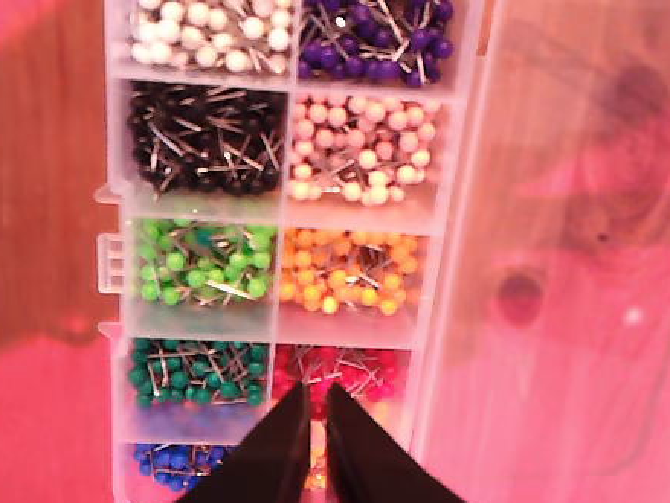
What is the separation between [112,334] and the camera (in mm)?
137

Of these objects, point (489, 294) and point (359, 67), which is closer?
point (359, 67)

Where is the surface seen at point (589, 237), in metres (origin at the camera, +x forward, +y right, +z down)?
(0.158, 0.057, -0.003)

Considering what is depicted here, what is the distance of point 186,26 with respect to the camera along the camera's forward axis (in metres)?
0.125

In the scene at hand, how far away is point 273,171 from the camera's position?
13.8 cm

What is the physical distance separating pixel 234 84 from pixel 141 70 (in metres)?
0.017

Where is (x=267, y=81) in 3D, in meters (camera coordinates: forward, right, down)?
(0.128, -0.012, -0.032)

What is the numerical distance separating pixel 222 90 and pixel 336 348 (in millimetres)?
62

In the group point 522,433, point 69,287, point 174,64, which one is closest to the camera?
point 174,64

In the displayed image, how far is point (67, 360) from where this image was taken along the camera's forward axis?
156 mm

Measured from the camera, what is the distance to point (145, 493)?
0.154 metres

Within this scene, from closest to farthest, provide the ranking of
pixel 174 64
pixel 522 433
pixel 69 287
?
pixel 174 64
pixel 69 287
pixel 522 433

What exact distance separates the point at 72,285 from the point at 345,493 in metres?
0.082

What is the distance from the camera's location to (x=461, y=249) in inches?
6.12

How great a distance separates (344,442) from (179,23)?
0.079 m

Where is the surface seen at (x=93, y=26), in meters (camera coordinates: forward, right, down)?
(0.132, -0.046, -0.043)

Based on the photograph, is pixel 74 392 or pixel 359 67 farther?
pixel 74 392

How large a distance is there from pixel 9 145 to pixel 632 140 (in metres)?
0.129

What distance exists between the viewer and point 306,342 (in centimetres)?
14.2

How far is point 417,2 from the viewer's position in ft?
0.423

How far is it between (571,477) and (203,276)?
0.111 metres

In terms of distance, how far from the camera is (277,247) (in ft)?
0.445

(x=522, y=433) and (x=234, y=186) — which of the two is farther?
(x=522, y=433)
